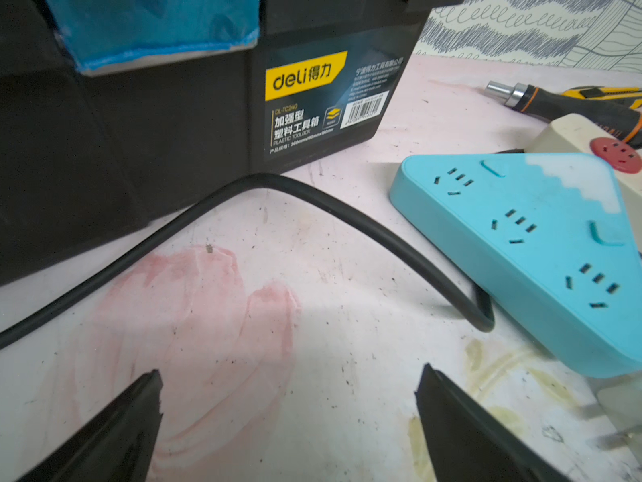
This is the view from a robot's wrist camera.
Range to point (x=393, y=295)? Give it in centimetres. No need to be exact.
approximately 18 centimetres
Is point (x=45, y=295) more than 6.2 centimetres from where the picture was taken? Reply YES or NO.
YES
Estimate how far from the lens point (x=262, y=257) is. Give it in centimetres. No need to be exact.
approximately 17 centimetres
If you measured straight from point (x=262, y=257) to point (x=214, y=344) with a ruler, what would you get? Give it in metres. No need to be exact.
approximately 0.06 metres
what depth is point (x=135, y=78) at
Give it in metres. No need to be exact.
approximately 0.10 metres
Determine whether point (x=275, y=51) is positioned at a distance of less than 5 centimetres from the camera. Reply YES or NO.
NO
